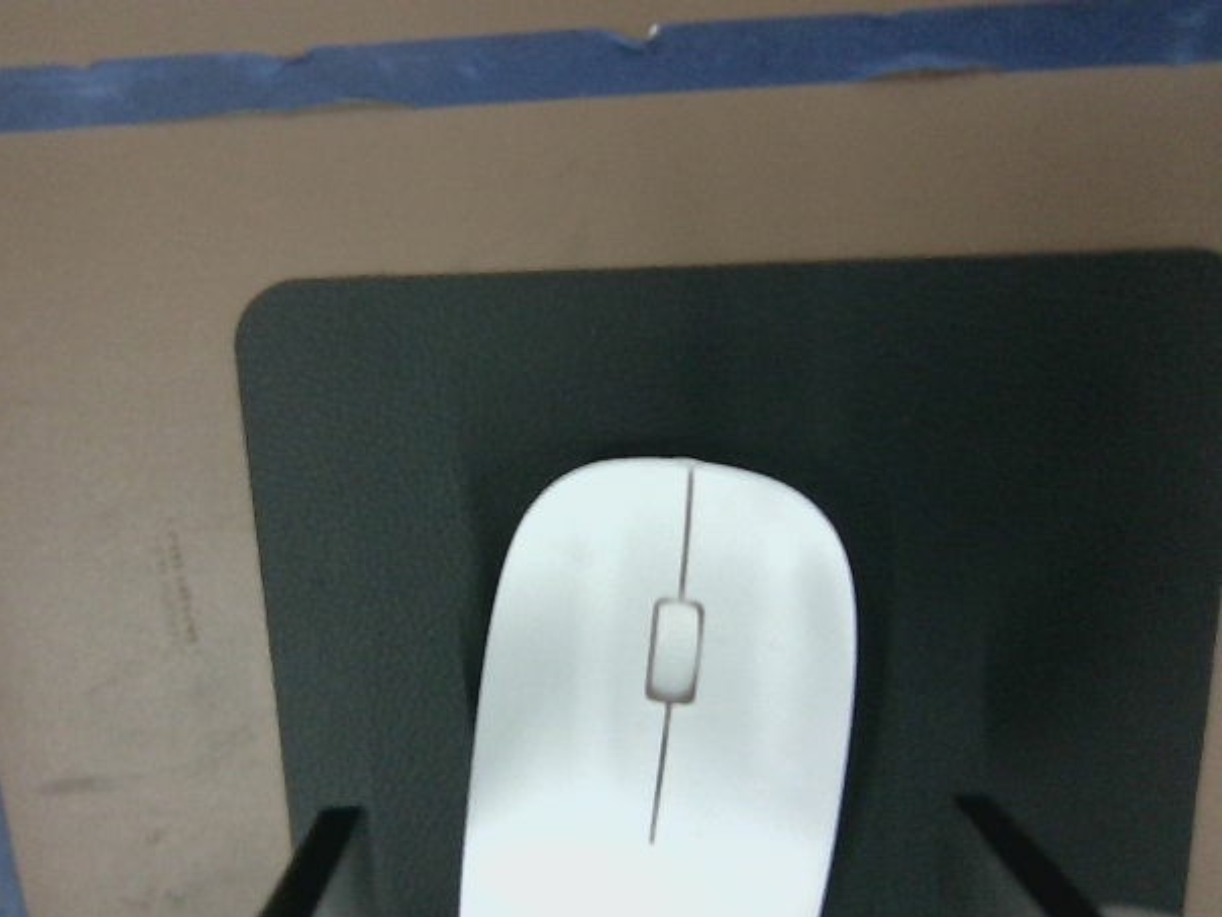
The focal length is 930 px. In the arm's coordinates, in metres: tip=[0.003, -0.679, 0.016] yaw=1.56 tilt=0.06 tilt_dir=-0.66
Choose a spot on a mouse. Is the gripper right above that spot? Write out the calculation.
Mouse: at (667, 697)
Where the gripper would land: (651, 829)
Error right in the picture ≈ 0.002 m
Error up in the picture ≈ 0.029 m
Picture right, in the arm's axes = (cos(yaw), sin(yaw)) = (cos(1.56), sin(1.56)) = (0.011, 1.000)
Picture up, in the arm's axes = (-sin(yaw), cos(yaw)) = (-1.000, 0.011)
Move = error right × picture right + error up × picture up = 0.002 × (0.011, 1.000) + 0.029 × (-1.000, 0.011) = (-0.029, 0.002) m
New position = tip + move = (0.003, -0.679) + (-0.029, 0.002) = (-0.026, -0.677) m
Length of the move = √((-0.029)² + 0.002²) = 0.029 m
Lined up (within 0.02 m)? 0.029 ≥ 0.02, so no
